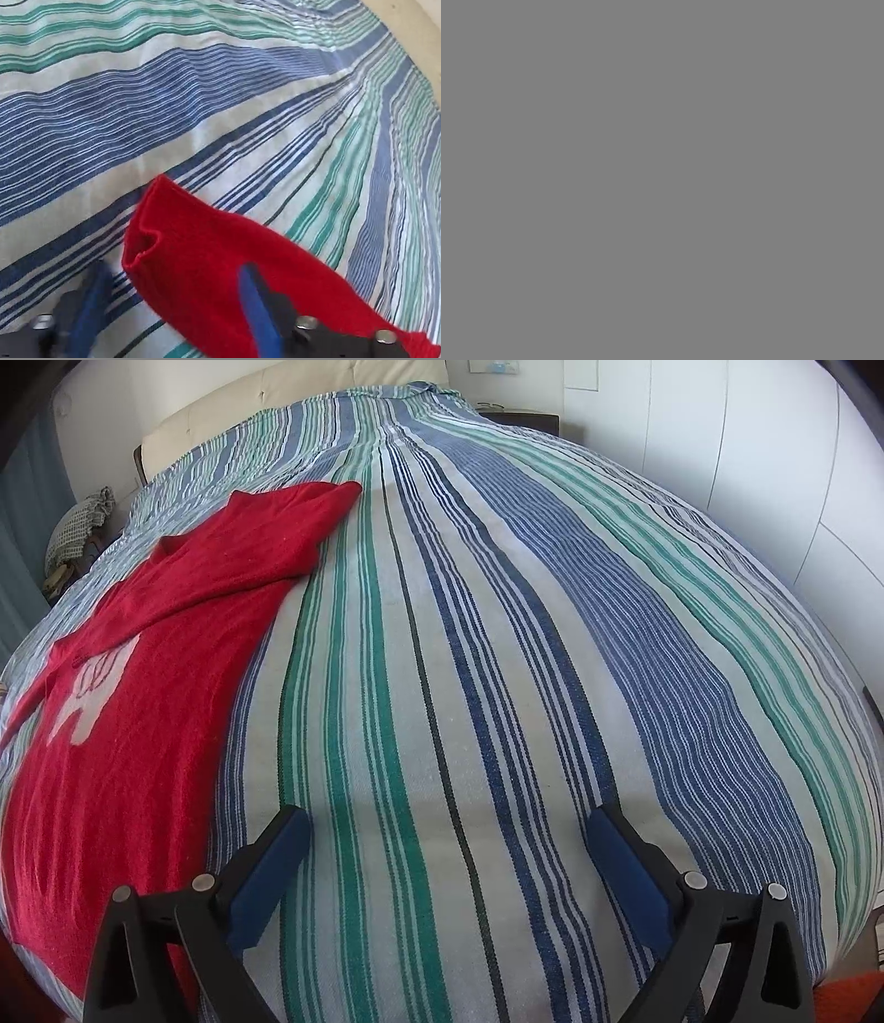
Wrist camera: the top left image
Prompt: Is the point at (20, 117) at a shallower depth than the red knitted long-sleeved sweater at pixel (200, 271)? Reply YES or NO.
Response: YES

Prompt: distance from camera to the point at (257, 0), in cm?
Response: About 39.0 cm

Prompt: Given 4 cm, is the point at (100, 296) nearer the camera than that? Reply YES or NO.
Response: NO

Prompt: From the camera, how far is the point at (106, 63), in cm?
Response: About 13.6 cm

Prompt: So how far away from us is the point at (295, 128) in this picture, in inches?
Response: About 9.0 in

